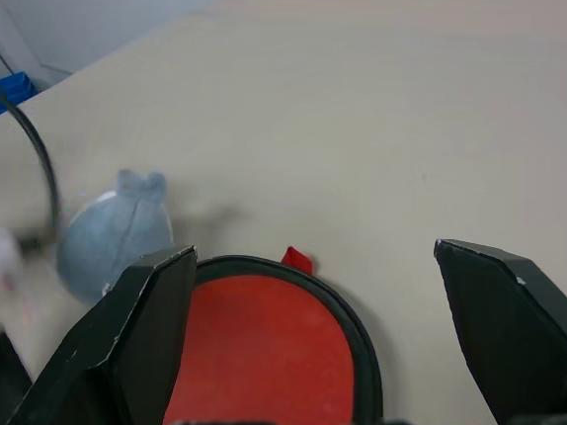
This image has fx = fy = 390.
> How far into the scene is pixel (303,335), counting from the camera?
The distance from the camera to pixel (303,335) is 225 millimetres.
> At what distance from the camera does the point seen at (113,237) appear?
The point seen at (113,237) is at a depth of 273 millimetres.
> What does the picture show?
A gripper's two dark jaws are over a pale surface with a round red object with a dark rim, a small red piece and a soft-looking pale blue item.
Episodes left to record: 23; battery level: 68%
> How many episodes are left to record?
There are 23 episodes left to record.
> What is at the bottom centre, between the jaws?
A round red object with a dark rim
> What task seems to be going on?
Handling objects on a tabletop with a gripper
